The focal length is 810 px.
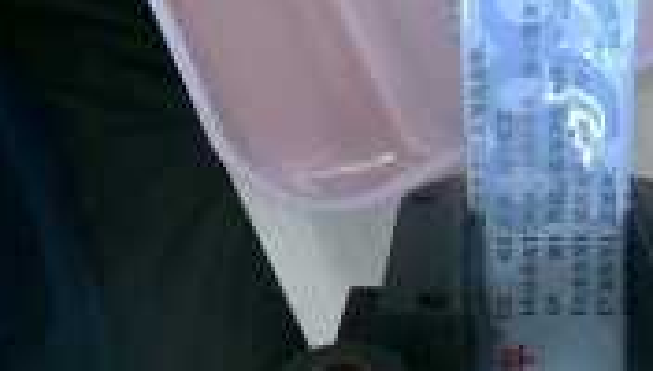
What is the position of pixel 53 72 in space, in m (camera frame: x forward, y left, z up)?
(0.396, 0.121, 0.052)

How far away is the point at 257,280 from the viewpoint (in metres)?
0.36

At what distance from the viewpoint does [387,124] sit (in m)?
0.28

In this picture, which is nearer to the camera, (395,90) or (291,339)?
(395,90)

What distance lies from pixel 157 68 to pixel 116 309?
0.365ft

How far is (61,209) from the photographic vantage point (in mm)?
371

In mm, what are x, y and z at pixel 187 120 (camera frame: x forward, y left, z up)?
(389, 62, 30)

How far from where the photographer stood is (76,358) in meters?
0.37

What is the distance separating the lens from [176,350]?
37.0 cm

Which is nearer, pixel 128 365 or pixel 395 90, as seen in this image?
pixel 395 90

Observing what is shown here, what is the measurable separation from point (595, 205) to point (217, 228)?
0.970 feet

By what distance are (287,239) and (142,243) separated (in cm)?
10.5

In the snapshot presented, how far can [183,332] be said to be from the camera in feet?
1.21

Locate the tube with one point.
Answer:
(543, 64)

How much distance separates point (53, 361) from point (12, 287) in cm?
3.6

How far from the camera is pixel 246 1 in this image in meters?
0.21

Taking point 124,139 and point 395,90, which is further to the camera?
point 124,139

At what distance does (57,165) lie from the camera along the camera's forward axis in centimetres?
37.6
